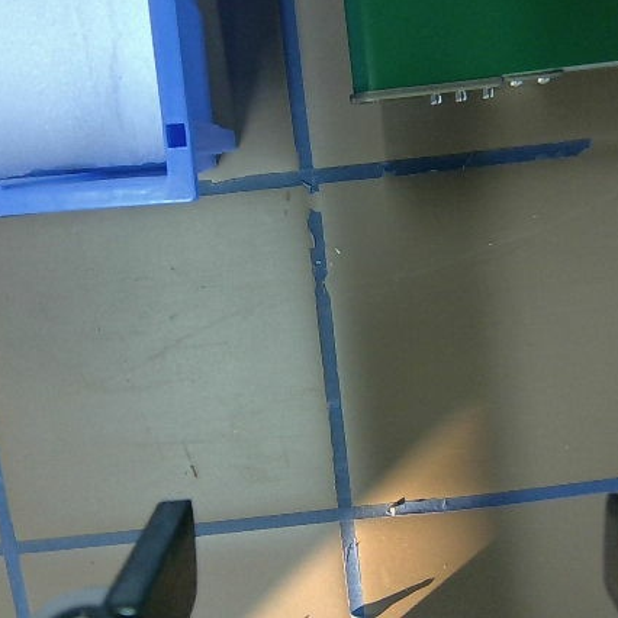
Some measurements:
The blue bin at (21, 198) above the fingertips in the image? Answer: Yes.
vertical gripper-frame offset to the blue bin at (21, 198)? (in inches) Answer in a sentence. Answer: To line the gripper up with the blue bin at (21, 198) in its own frame, it must move 2.9 inches up.
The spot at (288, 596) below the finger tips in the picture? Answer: Yes.
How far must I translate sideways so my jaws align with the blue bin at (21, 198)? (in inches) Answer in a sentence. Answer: I need to move sideways to line up with the blue bin at (21, 198), and the move is 6.1 inches left.
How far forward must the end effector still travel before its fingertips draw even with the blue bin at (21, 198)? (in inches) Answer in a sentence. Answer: Measured along the approach axis, the fingertips are short of the blue bin at (21, 198) by 5.6 inches.
